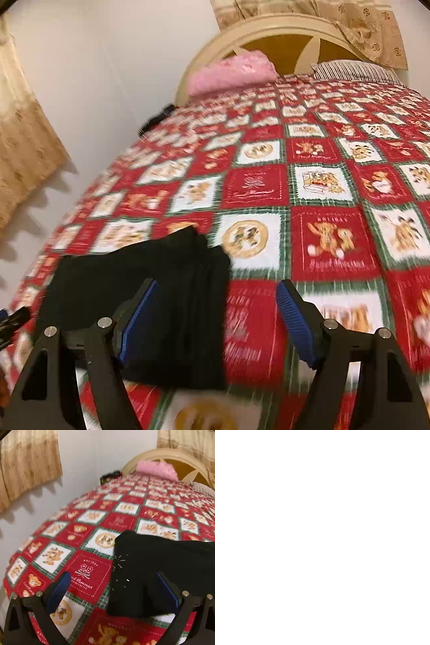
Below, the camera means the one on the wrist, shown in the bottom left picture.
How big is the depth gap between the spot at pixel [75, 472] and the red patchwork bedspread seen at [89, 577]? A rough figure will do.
~1048 mm
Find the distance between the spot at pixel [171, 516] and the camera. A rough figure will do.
~325 mm
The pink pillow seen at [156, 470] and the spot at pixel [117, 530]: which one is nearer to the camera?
the spot at pixel [117, 530]
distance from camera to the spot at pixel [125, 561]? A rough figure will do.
~163 mm
